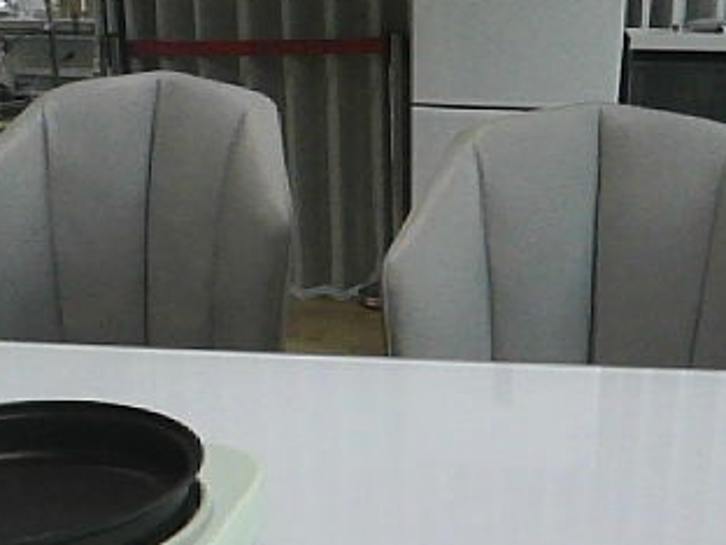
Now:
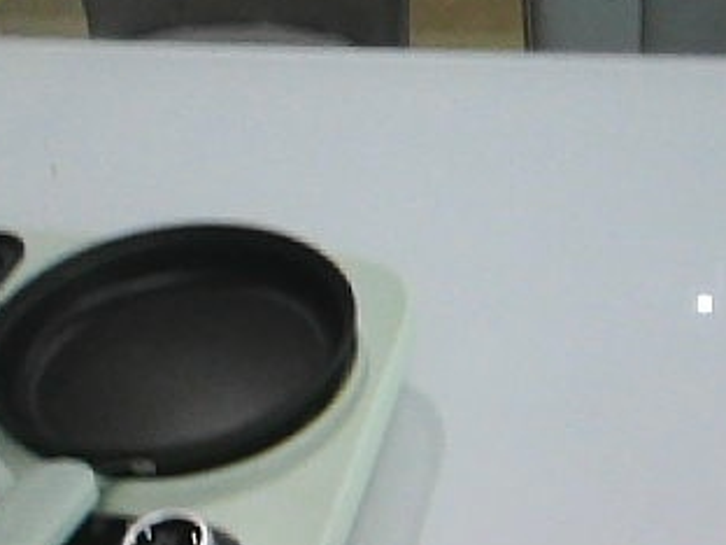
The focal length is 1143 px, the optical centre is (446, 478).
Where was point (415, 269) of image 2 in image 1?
[270, 490]
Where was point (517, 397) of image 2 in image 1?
out of view
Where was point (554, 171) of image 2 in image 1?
[409, 428]
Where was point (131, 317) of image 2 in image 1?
out of view
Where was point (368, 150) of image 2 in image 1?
[231, 412]
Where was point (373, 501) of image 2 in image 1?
out of view
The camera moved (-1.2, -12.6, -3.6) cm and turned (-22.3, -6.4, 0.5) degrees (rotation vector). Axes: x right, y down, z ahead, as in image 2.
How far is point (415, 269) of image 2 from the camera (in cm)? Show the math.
In image 1: (270, 490)
Lens distortion: small
Without the rotation = (270, 490) rotated by (22.3, 6.4, -0.5) degrees = (390, 26)
Parallax in y = 26 - 269 = -243 px
Pixels from centre = 26 - 478 = -452 px
Depth = (focal length · move down - pixels from centre · move ahead) / parallax = (1143 · (-12.6) - (-452) · (-3.6)) / (-243) = (-14401.8 - 1627.2) / (-243) = -16029 / (-243) = 66.0 cm
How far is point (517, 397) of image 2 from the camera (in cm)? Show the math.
In image 1: out of view, so can't triangulate
Depth ≈ 57.9 cm
